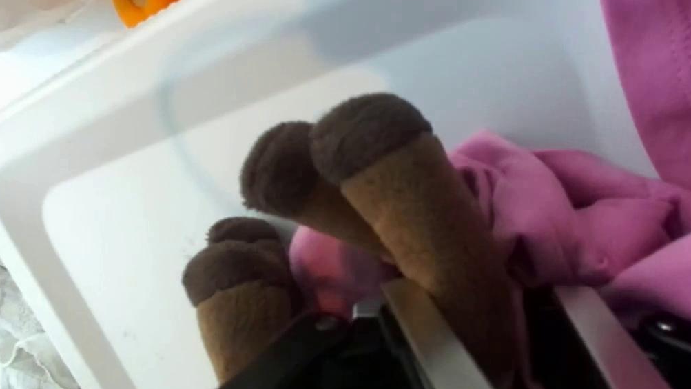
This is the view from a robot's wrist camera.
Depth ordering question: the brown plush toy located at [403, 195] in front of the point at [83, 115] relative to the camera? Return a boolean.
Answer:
true
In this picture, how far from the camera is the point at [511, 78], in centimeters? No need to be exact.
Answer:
15 cm
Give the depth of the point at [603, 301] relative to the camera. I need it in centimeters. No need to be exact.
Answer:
12 cm
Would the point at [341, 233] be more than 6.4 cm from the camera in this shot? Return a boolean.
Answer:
true
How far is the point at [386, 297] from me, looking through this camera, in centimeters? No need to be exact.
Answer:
12 cm
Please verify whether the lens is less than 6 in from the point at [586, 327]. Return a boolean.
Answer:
true
